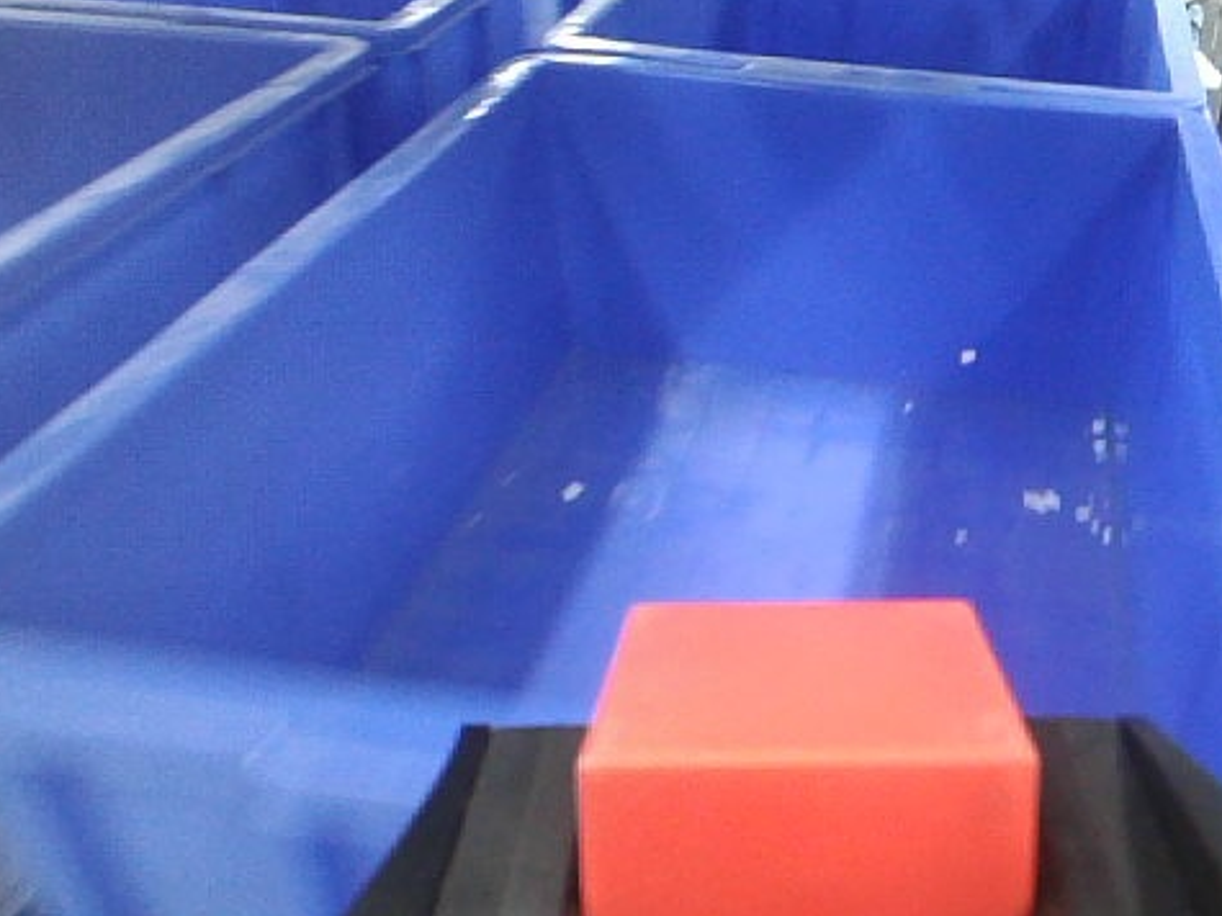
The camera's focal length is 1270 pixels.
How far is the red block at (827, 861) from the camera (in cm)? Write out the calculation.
True span ≈ 3.4 cm
Edges: (580, 861), (1038, 861)
Span in the image = 1038 − 580 = 458 px
Depth = focal length × true span ÷ span in the image = 1270 × 3.4 ÷ 458 = 9.4 cm
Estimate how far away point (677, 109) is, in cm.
64.3
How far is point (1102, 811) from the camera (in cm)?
9.7
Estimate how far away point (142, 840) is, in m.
0.290
